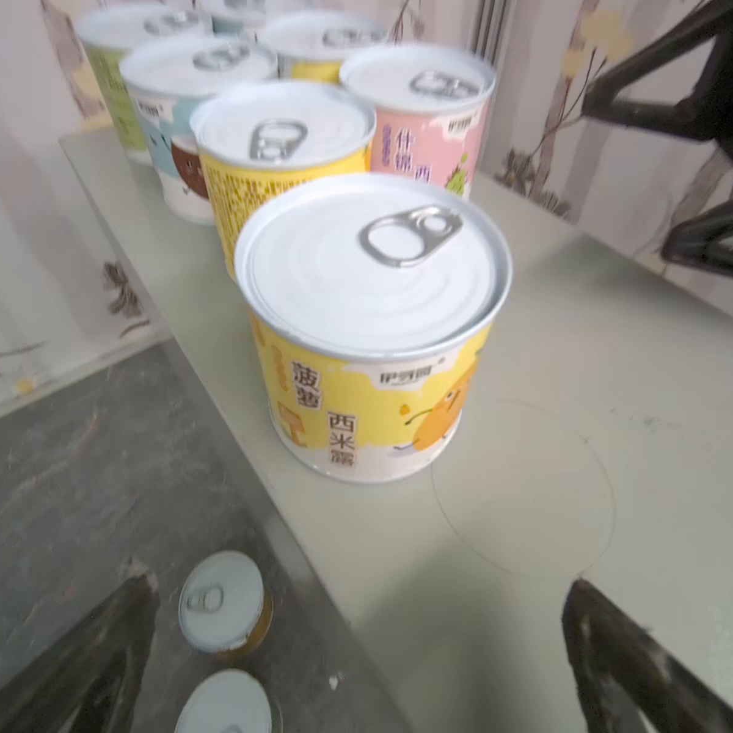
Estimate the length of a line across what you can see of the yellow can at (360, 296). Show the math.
True span ≈ 9.4 cm
Opposite edges: (299, 460), (406, 178)
Span in pixels = √((406 − 299)² + (460 − 178)²) = 302 px
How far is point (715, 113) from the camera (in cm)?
21.1
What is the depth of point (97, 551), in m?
0.45
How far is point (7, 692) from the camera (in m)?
0.06
